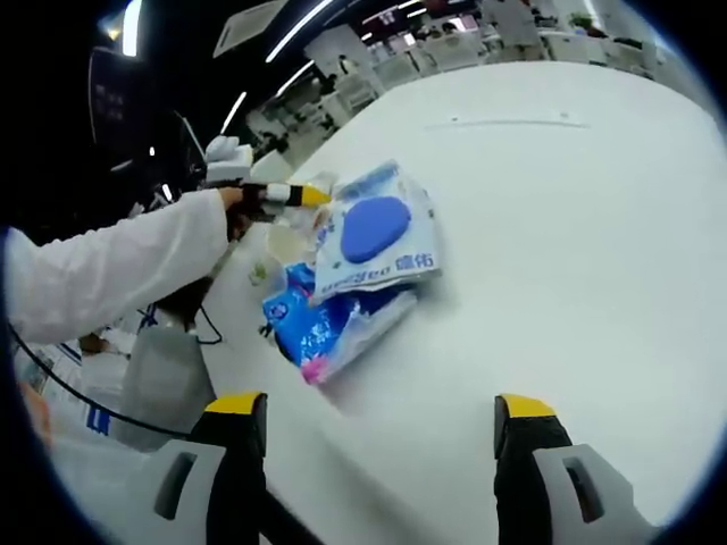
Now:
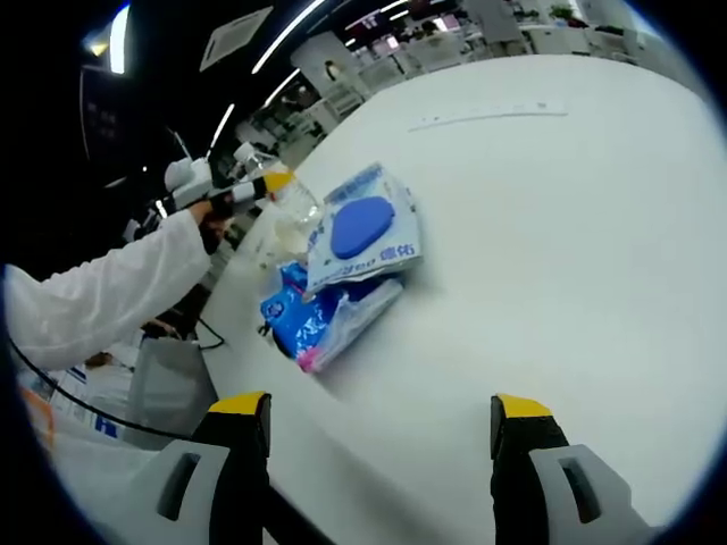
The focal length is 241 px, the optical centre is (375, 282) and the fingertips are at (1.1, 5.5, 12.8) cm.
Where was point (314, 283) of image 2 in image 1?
[322, 289]
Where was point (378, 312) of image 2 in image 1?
[390, 325]
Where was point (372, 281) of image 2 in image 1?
[385, 291]
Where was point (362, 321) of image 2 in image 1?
[373, 334]
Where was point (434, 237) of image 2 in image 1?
[452, 245]
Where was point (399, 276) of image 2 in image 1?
[414, 288]
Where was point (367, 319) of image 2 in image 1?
[378, 332]
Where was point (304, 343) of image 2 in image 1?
[309, 351]
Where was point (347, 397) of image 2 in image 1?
[352, 410]
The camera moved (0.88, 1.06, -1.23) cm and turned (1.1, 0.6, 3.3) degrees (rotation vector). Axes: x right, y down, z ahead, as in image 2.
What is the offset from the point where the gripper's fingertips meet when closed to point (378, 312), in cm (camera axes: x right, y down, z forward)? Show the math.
In image 1: (390, 325)
Lens distortion: small
With the camera's turn undone = (390, 325) rotated by (-1.1, -0.6, -3.3) degrees = (390, 329)
Shift in y = 329 − 312 = 17 px
Pixels from centre = 329 − 282 = 47 px
Depth = (focal length × move down − pixels from centre × move ahead) ÷ shift = (241 × 1.06 − 47 × (-1.23)) ÷ 17 = (255.46 − (-57.81)) ÷ 17 = 313.27 ÷ 17 = 18.4 cm
Right of the camera = (x − centre x) × depth ÷ focal length = (378 − 375) × 18.4 ÷ 241 = 0.2 cm
Down from the camera = (y − centre y) × depth ÷ focal length = (312 − 282) × 18.4 ÷ 241 = 2.3 cm
From the fingertips = (right, down, depth) − fingertips = (0.2, 2.3, 18.4) − (1.1, 5.5, 12.8) = (-0.9, -3.2, 5.6) cm
Between the fingers? no
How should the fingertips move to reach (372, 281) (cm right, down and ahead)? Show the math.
In image 1: (385, 291)
Lens distortion: small
With the camera's turn undone = (385, 291) rotated by (-1.1, -0.6, -3.3) degrees = (383, 295)
Shift in y = 295 − 281 = 14 px
Pixels from centre = 295 − 282 = 13 px
Depth = (focal length × move down − pixels from centre × move ahead) ÷ shift = (241 × 1.06 − 13 × (-1.23)) ÷ 14 = (255.46 − (-15.99)) ÷ 14 = 271.45 ÷ 14 = 19.4 cm
Right of the camera = (x − centre x) × depth ÷ focal length = (372 − 375) × 19.4 ÷ 241 = -0.2 cm
Down from the camera = (y − centre y) × depth ÷ focal length = (281 − 282) × 19.4 ÷ 241 = -0.1 cm
From the fingertips = (right, down, depth) − fingertips = (-0.2, -0.1, 19.4) − (1.1, 5.5, 12.8) = (-1.3, -5.6, 6.6) cm
Between the fingers? no
